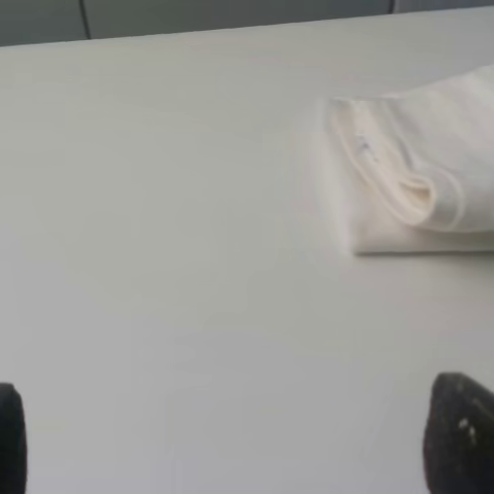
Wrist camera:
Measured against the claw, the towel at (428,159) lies right.
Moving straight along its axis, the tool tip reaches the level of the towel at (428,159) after 36.2 cm.
